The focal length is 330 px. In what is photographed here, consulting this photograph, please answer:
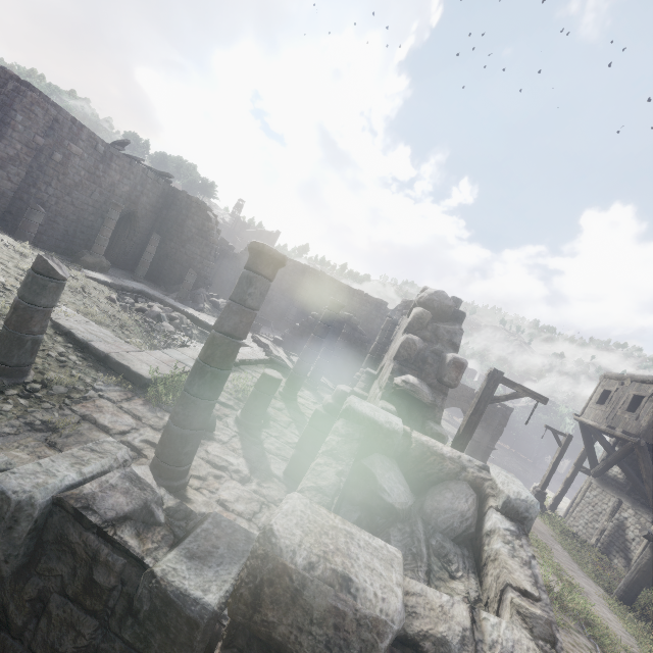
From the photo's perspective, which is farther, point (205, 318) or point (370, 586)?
point (205, 318)

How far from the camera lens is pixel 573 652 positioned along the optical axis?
6633 millimetres

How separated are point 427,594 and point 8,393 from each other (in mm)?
6754

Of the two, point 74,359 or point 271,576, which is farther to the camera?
point 74,359

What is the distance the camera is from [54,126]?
15.9m

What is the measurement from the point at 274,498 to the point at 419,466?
4597mm

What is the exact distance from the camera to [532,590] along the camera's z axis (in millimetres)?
1606

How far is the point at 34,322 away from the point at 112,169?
1859 cm

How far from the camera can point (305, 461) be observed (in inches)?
275

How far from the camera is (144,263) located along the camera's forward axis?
68.9ft

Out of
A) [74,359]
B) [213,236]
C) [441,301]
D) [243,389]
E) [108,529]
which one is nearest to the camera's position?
[108,529]

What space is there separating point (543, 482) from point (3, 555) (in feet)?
77.0

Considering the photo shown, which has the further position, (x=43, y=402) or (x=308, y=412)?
(x=308, y=412)

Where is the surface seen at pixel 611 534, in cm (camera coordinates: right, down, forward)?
(1379, 1004, 1579)

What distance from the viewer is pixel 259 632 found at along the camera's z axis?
4.41ft

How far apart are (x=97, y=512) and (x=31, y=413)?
4.58 meters

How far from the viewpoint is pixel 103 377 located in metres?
7.33

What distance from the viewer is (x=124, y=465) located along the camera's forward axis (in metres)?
2.56

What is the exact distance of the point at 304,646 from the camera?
1316mm

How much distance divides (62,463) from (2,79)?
71.3ft

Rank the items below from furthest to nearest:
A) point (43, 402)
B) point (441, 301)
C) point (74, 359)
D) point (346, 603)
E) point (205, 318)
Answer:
1. point (205, 318)
2. point (74, 359)
3. point (43, 402)
4. point (441, 301)
5. point (346, 603)

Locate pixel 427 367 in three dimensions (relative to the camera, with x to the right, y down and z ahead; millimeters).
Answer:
(1276, 525, 4145)

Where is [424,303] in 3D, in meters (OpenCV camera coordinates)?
(1.49, -0.35, 4.93)
